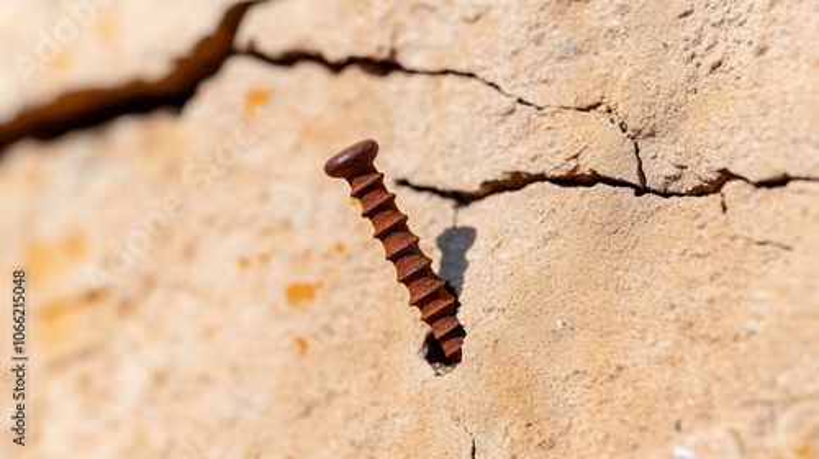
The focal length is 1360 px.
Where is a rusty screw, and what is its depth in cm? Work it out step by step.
Location: (400, 243)
Edge pixels: (346, 148), (459, 361)
Size in the image = √((459 − 346)² + (361 − 148)²) = 241 px
True size ≈ 3.6 cm
Distance from the camera = focal length × true size / size in the image = 1360 × 3.6 / 241 = 20.3 cm
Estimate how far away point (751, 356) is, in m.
0.188
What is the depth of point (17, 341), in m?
0.268
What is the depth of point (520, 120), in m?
0.219
